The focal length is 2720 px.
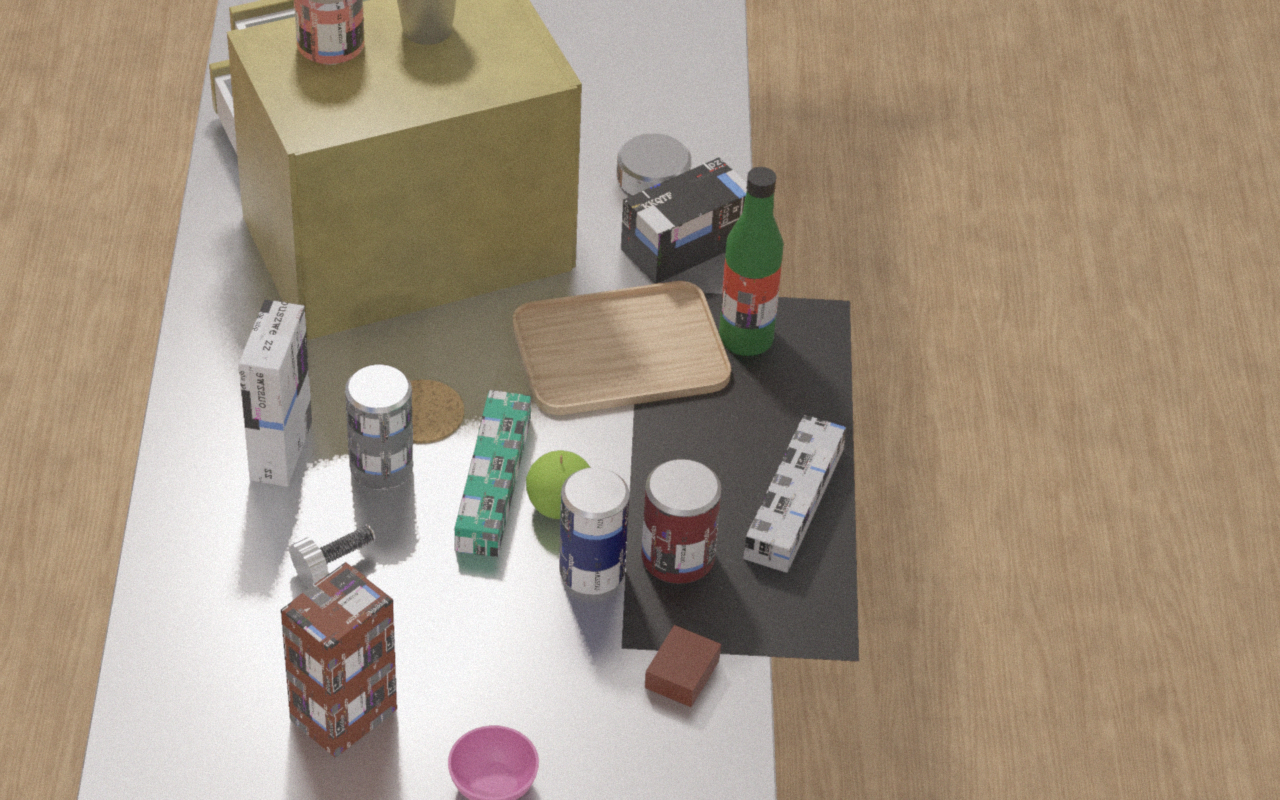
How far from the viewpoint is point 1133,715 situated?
3487 mm

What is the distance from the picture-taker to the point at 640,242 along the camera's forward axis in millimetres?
2992

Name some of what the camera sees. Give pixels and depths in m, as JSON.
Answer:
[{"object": "can", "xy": [379, 427], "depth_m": 2.705}, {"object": "block", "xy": [682, 666], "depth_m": 2.602}]

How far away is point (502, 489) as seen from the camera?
107.72 inches

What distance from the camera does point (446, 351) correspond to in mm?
2919

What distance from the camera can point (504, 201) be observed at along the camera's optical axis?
2.897 meters

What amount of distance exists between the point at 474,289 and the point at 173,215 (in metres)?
1.216

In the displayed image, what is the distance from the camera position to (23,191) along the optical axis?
408.5cm

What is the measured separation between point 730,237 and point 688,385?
0.168m

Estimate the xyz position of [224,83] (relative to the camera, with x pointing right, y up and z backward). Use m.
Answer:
(-0.474, 0.361, -3.104)

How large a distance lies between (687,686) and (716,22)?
1.045 m

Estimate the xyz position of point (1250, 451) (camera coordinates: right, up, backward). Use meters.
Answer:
(0.856, -0.072, -3.818)

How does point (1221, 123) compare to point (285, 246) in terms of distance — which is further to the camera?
point (1221, 123)

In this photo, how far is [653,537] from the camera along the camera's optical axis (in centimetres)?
267.0

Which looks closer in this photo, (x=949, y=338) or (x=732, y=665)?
(x=732, y=665)

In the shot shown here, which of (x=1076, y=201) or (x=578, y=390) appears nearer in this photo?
(x=578, y=390)

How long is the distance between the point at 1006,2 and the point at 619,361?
181.5cm

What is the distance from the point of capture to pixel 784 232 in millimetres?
4092
